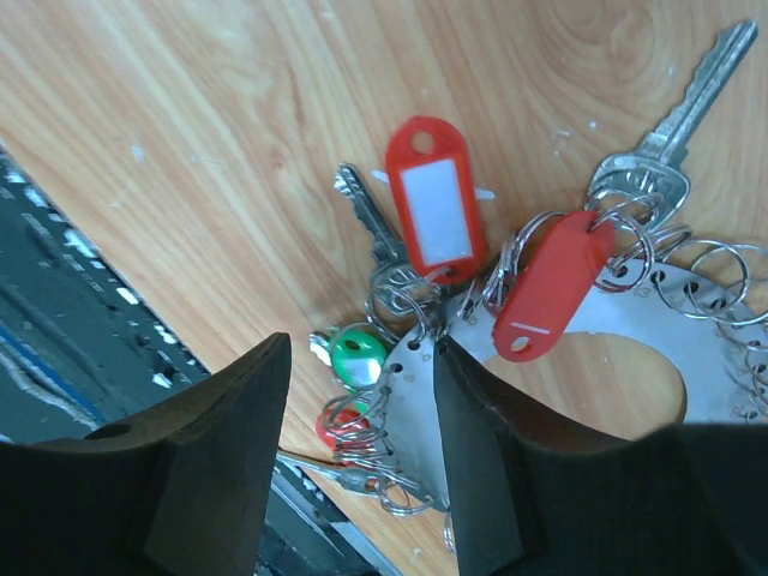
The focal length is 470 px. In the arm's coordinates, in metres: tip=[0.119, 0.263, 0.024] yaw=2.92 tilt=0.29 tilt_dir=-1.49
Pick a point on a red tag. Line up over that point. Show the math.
Red tag: pixel (567, 264)
Spot straight below the gripper: (364, 325)
Offset right in the picture ≈ 0.057 m
Offset up in the picture ≈ 0.034 m
Picture right, in the arm's axes = (cos(yaw), sin(yaw)) = (cos(2.92), sin(2.92)) = (-0.976, 0.220)
Picture up, in the arm's axes = (-sin(yaw), cos(yaw)) = (-0.220, -0.976)
Move = offset right * picture right + offset up * picture up = 0.057 * (-0.976, 0.220) + 0.034 * (-0.220, -0.976) = (-0.063, -0.021) m
Target = tip + move = (0.119, 0.263) + (-0.063, -0.021) = (0.056, 0.242) m
Length of the move = sqrt((-0.063)^2 + (-0.021)^2) = 0.066 m
Lined up before moving (within 0.02 m)? 0.066 >= 0.02, so no
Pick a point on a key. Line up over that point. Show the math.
Key: pixel (649, 168)
Spot straight below the gripper: (364, 325)
Offset right in the picture ≈ 0.075 m
Offset up in the picture ≈ 0.057 m
Picture right, in the arm's axes = (cos(yaw), sin(yaw)) = (cos(2.92), sin(2.92)) = (-0.976, 0.220)
Picture up, in the arm's axes = (-sin(yaw), cos(yaw)) = (-0.220, -0.976)
Move = offset right * picture right + offset up * picture up = 0.075 * (-0.976, 0.220) + 0.057 * (-0.220, -0.976) = (-0.086, -0.039) m
Target = tip + move = (0.119, 0.263) + (-0.086, -0.039) = (0.033, 0.224) m
Length of the move = sqrt((-0.086)^2 + (-0.039)^2) = 0.094 m
Lined up before moving (within 0.02 m)? 0.094 >= 0.02, so no
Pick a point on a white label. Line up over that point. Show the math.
White label: pixel (433, 191)
Spot straight below the gripper: (364, 325)
Offset right in the picture ≈ 0.020 m
Offset up in the picture ≈ 0.049 m
Picture right, in the arm's axes = (cos(yaw), sin(yaw)) = (cos(2.92), sin(2.92)) = (-0.976, 0.220)
Picture up, in the arm's axes = (-sin(yaw), cos(yaw)) = (-0.220, -0.976)
Move = offset right * picture right + offset up * picture up = 0.020 * (-0.976, 0.220) + 0.049 * (-0.220, -0.976) = (-0.030, -0.043) m
Target = tip + move = (0.119, 0.263) + (-0.030, -0.043) = (0.089, 0.220) m
Length of the move = sqrt((-0.030)^2 + (-0.043)^2) = 0.052 m
Lined up before moving (within 0.02 m)? 0.052 >= 0.02, so no
